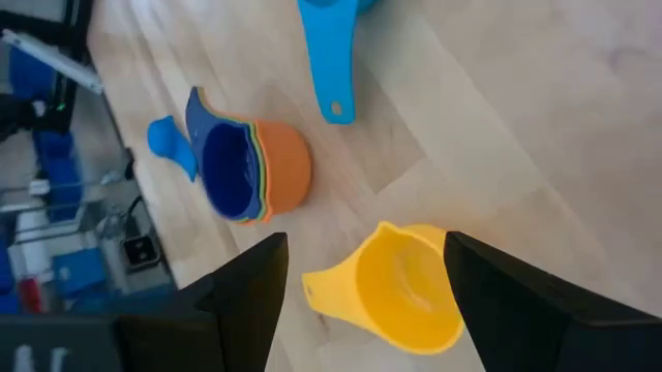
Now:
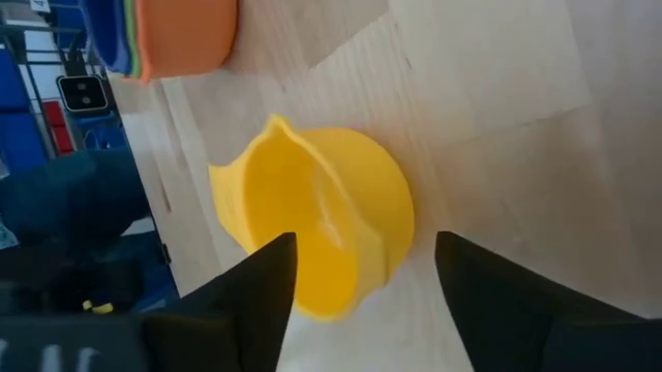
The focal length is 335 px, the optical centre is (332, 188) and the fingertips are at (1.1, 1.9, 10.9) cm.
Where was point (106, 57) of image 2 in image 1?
[228, 209]
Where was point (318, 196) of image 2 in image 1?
[403, 278]
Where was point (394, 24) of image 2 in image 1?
[430, 162]
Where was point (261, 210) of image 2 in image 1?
[370, 293]
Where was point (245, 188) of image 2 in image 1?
[357, 278]
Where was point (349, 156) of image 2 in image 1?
[436, 239]
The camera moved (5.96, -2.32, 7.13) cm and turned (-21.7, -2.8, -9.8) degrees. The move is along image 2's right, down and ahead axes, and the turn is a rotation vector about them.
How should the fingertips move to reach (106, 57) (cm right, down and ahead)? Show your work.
Same point in image 1: (228, 209)
Lens distortion: small
With the camera's turn undone = (228, 209) rotated by (21.7, 2.8, 9.8) degrees = (249, 62)
Shift in x = 249 - 106 = 143 px
Pixels from centre = 249 - 332 = -83 px
Depth = (focal length * move right - pixels from centre * move ahead) / shift = (335 * 5.96 - (-83) * 7.13) / 143 = (1996.6 - (-591.79)) / 143 = 2588.39 / 143 = 18.1 cm
Right of the camera ≈ -12.4 cm
Down from the camera ≈ -7.2 cm
Offset = (right, down, depth) - fingertips = (-12.4, -7.2, 18.1) - (1.1, 1.9, 10.9) = (-13.5, -9.1, 7.2) cm
Would the fingertips close on that exact spot? no
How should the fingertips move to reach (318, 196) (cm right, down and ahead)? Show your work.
Same point in image 1: (403, 278)
Lens distortion: small
With the camera's turn undone = (403, 278) rotated by (21.7, 2.8, 9.8) degrees = (412, 162)
Shift in x = 412 - 318 = 94 px
Pixels from centre = 412 - 332 = 80 px
Depth = (focal length * move right - pixels from centre * move ahead) / shift = (335 * 5.96 - 80 * 7.13) / 94 = (1996.6 - 570.4) / 94 = 1426.2 / 94 = 15.2 cm
Right of the camera = (x - centre x) * depth / focal length = (318 - 332) * 15.2 / 335 = -0.6 cm
Down from the camera = (y - centre y) * depth / focal length = (196 - 188) * 15.2 / 335 = 0.4 cm
Offset = (right, down, depth) - fingertips = (-0.6, 0.4, 15.2) - (1.1, 1.9, 10.9) = (-1.7, -1.5, 4.3) cm
Would the fingertips close on that exact spot? no
